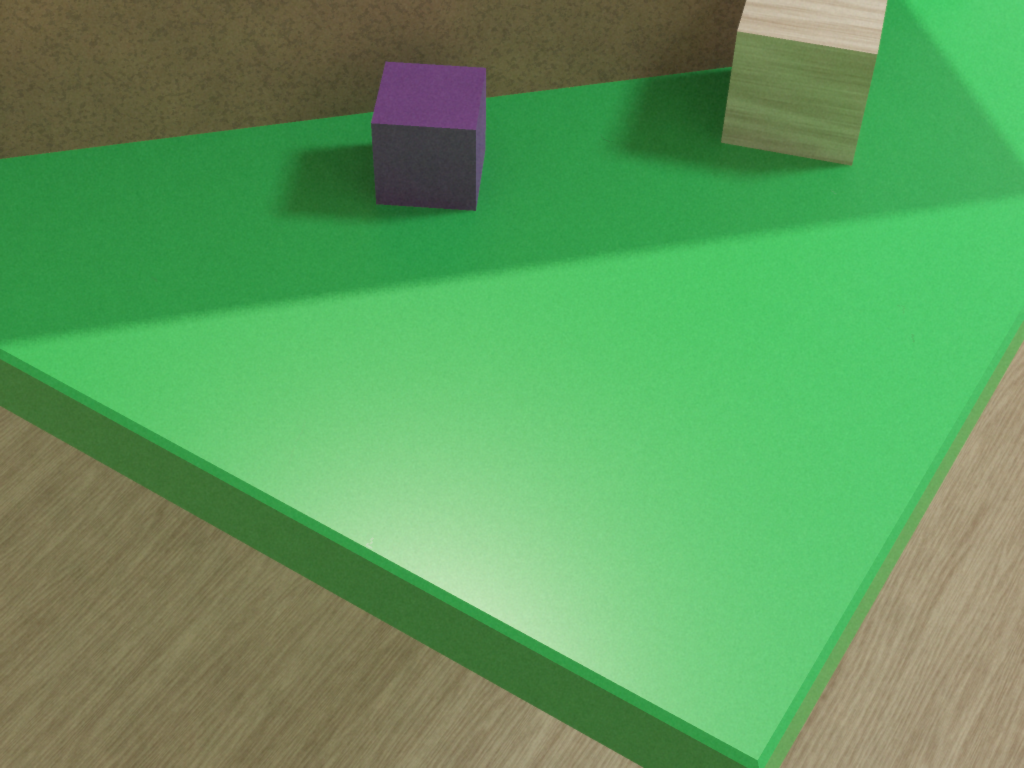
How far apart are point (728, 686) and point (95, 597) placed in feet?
3.02

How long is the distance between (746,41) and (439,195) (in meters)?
0.11

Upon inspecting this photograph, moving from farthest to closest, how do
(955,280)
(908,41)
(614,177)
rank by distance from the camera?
1. (908,41)
2. (614,177)
3. (955,280)

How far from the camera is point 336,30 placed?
507mm

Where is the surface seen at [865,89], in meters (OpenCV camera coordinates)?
(0.116, -0.096, 0.495)

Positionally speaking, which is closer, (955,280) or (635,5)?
(955,280)

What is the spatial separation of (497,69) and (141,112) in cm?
12.4

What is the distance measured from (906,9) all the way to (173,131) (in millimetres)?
282

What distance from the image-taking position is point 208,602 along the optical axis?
1204 mm

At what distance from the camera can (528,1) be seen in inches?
20.30

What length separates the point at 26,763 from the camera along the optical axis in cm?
110.6

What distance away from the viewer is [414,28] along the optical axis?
1.683ft

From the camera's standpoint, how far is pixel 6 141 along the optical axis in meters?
0.51

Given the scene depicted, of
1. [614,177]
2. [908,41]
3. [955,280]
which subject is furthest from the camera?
[908,41]

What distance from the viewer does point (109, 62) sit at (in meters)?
0.50

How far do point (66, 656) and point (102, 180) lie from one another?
0.75 metres

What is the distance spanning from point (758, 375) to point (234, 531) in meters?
0.16

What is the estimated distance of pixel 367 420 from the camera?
17.13 inches

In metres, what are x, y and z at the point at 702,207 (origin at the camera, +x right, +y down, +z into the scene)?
(0.063, -0.059, 0.502)

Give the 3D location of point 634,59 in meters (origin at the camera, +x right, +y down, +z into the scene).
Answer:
(0.044, -0.117, 0.544)

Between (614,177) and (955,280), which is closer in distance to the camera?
(955,280)

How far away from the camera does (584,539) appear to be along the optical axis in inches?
16.03

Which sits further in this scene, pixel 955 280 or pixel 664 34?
pixel 664 34
